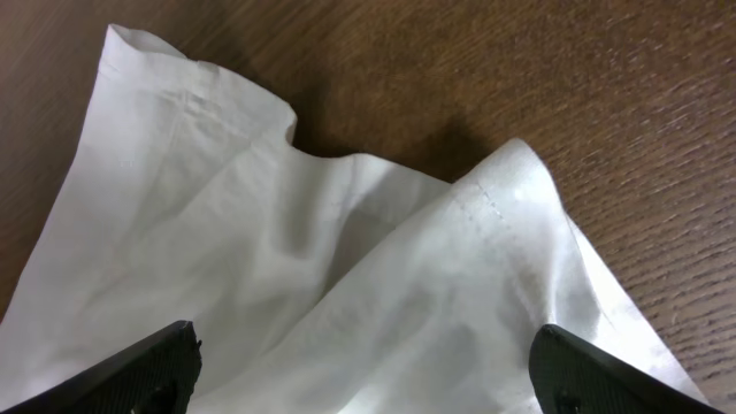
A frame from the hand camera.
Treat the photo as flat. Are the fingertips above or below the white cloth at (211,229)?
below
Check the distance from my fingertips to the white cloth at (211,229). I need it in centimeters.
9.1
